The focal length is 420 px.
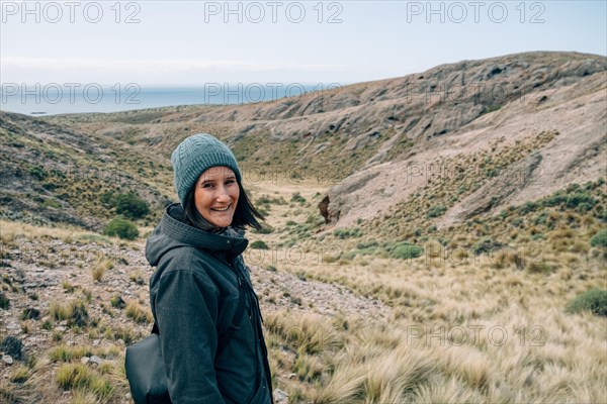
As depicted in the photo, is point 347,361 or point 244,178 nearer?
point 347,361

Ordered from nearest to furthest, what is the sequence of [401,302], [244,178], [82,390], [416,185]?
[82,390], [401,302], [416,185], [244,178]

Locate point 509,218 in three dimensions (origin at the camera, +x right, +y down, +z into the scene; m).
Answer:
(7.94, 0.64, 16.02)

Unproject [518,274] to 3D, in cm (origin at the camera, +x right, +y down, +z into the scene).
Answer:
(622, 209, 1200)

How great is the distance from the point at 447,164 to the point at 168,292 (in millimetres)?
23986

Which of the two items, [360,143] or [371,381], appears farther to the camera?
[360,143]

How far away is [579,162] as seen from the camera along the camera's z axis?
17.1 meters

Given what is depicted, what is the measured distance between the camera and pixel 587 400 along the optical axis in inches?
179

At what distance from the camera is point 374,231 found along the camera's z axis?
20.9 metres

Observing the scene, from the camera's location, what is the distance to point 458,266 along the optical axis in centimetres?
1362

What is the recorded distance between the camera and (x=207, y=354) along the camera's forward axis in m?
1.75

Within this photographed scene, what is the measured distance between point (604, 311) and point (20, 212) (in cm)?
2137

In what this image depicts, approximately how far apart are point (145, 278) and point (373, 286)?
230 inches

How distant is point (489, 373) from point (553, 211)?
39.9ft

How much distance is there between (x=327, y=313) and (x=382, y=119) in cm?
5362

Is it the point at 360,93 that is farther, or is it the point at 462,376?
the point at 360,93

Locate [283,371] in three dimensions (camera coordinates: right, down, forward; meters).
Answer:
(-0.23, 2.00, 4.89)

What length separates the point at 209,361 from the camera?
1759 mm

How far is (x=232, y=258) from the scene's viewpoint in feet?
7.12

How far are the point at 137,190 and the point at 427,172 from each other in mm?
21712

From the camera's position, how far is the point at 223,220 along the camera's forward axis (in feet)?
7.06

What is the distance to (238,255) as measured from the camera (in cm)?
221

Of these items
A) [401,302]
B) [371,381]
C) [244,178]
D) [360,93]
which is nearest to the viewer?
[371,381]
